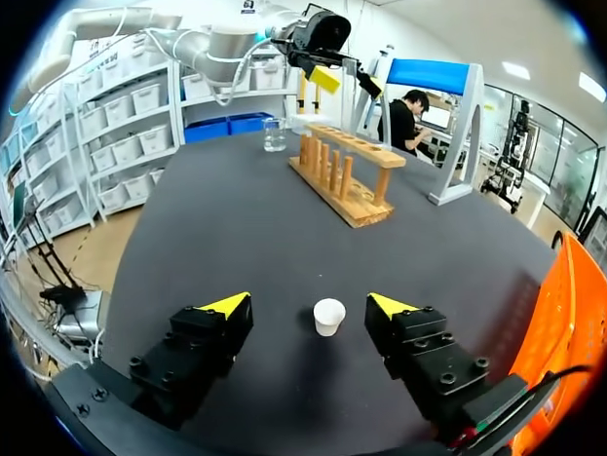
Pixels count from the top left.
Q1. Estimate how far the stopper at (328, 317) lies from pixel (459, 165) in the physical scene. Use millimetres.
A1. The distance is about 4178 mm.

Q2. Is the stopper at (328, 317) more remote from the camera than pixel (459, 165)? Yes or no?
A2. No.

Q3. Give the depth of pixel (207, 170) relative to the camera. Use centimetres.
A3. Maybe 41.2 cm.

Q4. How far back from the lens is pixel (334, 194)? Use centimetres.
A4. 28.3 cm, roughly.

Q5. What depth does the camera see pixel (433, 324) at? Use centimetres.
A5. I'd say 6.0 cm.

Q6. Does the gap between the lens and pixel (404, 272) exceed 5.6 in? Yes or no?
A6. Yes.

